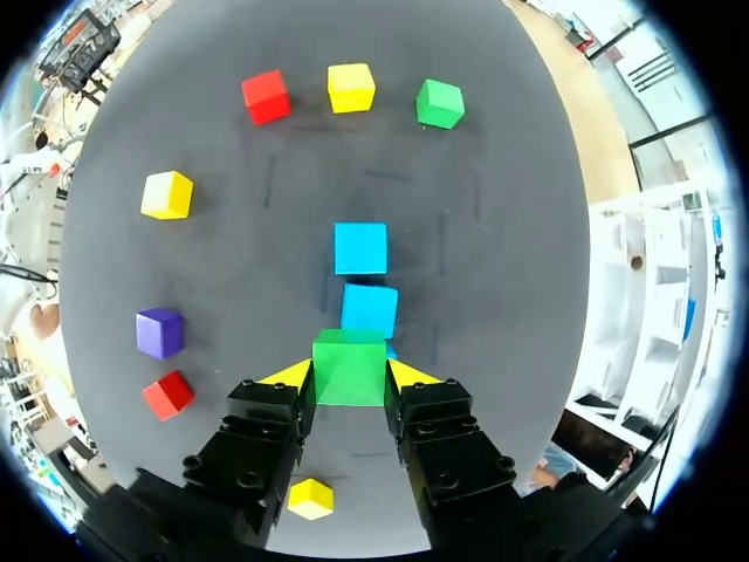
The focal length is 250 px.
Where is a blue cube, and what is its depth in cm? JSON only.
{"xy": [359, 242], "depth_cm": 14.1}
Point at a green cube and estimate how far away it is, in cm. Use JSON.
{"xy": [349, 357], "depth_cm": 9.3}
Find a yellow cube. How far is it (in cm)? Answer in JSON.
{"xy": [352, 87], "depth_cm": 14.1}
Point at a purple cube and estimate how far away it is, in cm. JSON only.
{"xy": [159, 327], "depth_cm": 12.9}
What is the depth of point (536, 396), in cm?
18.3
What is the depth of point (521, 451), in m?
0.183
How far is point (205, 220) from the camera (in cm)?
16.1
